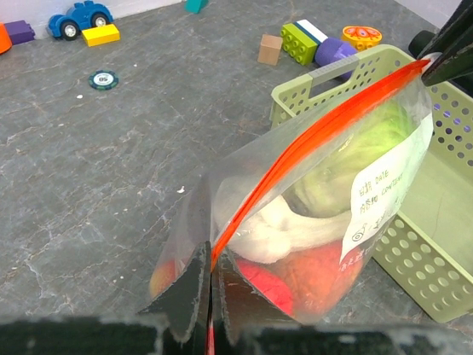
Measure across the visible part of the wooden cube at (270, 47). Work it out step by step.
Real size ~ 3.9 cm
Endpoints: (266, 63), (273, 36)
Size in the image = sqrt((273 - 266)**2 + (63 - 36)**2) = 28 px
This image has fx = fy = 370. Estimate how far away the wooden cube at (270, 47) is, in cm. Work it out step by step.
Distance from the camera = focal length * real size / size in the image = 370 * 3.9 / 28 = 51.5 cm
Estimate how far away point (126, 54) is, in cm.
54.7
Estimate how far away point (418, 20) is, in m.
0.68
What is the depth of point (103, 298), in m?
0.34
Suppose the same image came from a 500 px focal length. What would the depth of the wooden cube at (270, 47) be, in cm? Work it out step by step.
Distance from the camera = focal length * real size / size in the image = 500 * 3.9 / 28 = 69.6 cm
